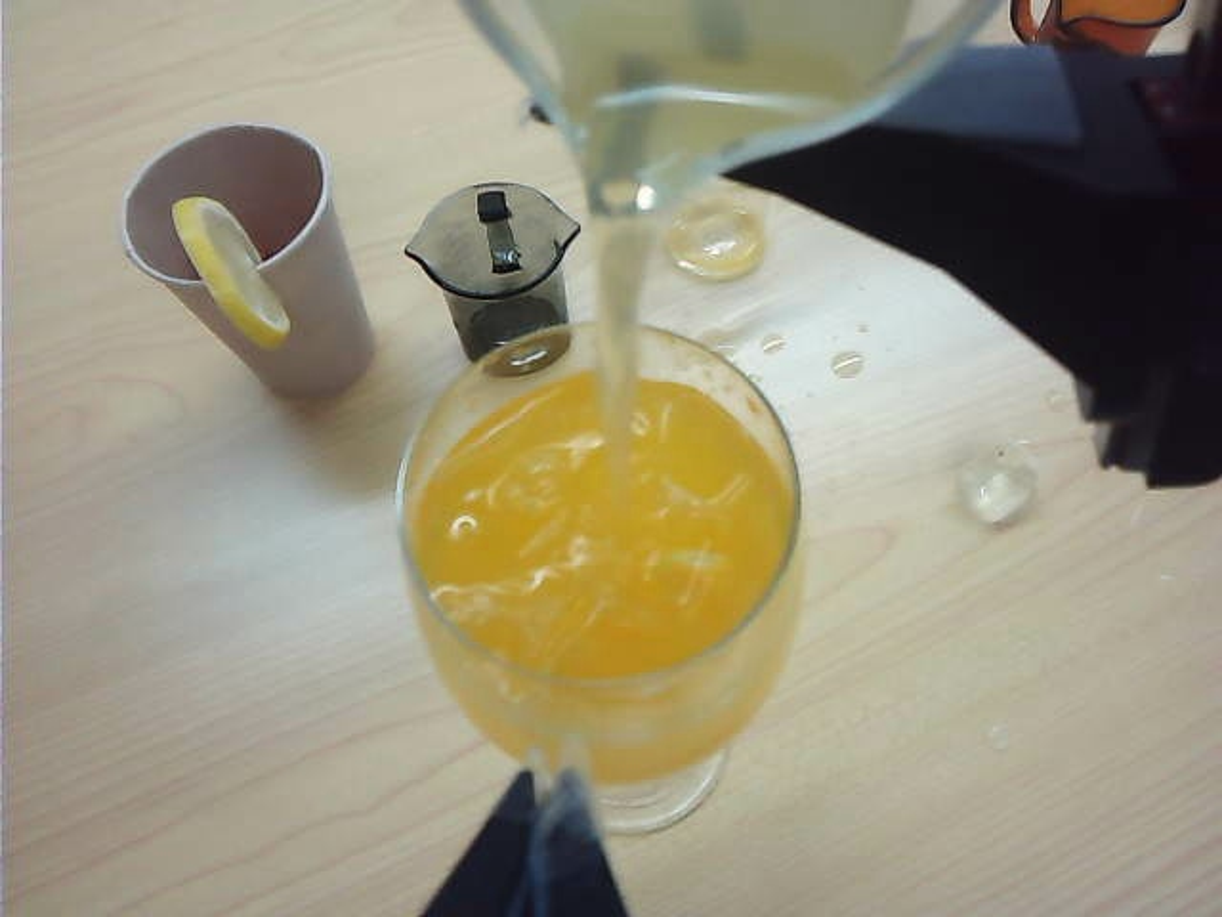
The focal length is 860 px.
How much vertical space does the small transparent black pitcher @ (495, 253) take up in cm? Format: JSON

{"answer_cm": 6.1}

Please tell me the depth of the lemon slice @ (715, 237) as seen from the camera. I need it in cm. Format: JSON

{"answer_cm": 41.7}

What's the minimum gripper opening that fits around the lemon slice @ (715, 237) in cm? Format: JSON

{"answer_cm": 4.7}

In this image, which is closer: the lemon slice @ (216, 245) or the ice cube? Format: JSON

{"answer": "lemon slice"}

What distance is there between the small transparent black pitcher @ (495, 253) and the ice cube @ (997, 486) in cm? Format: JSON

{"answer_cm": 23.4}

